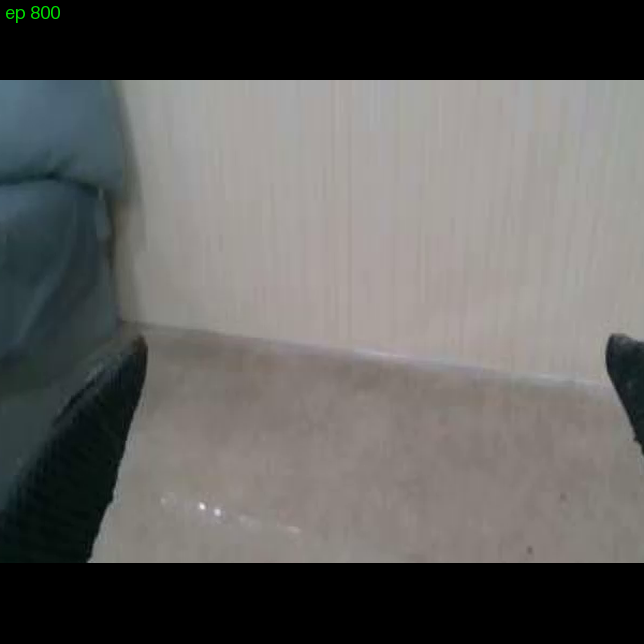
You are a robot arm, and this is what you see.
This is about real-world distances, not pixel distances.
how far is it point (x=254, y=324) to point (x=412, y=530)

58.9 centimetres

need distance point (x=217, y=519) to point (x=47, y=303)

50.7 centimetres

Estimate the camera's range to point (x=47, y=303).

102.3 centimetres

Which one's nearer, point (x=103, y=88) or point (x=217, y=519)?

point (x=217, y=519)

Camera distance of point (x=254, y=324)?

121.8 centimetres

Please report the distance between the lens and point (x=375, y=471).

86.3 centimetres

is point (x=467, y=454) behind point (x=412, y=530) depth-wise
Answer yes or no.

yes

